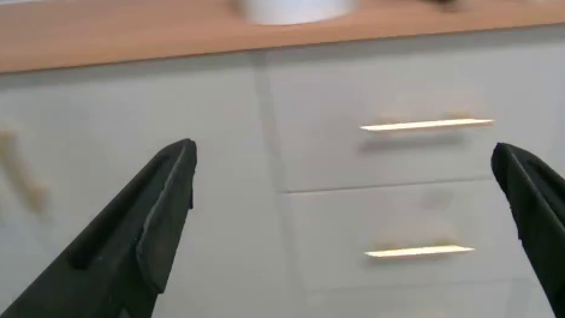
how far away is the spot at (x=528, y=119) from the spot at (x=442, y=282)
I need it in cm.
32.6
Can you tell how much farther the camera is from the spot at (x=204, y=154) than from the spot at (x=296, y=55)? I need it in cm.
8.3
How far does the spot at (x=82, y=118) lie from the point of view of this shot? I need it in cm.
52.6
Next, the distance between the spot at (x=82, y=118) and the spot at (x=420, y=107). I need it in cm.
43.1
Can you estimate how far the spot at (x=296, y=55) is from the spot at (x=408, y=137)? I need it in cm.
18.6
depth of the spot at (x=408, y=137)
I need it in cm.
51.9
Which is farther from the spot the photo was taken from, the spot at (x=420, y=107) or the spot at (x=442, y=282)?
spot at (x=442, y=282)
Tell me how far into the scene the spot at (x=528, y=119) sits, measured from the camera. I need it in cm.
49.7
